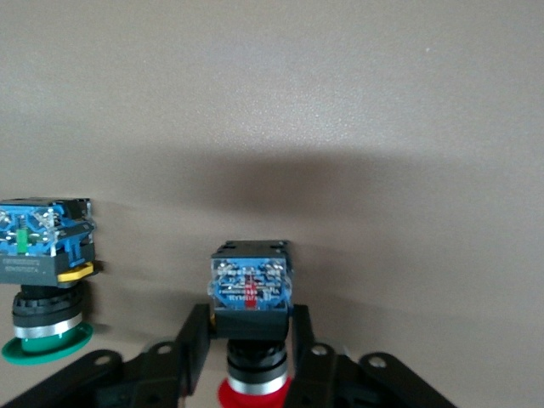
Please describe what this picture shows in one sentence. The picture shows a black gripper around a red push-button switch assembly with a blue contact section, with a similar green one to the left, on a plain greyish surface.
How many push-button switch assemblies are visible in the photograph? There are two push-button switch assemblies visible.
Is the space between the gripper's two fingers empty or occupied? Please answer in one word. Occupied
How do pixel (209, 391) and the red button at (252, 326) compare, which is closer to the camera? The red button at (252, 326).
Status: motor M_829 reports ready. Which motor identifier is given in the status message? Motor M_829
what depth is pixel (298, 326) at Pixel (298, 326) sits about 13.5 cm away.
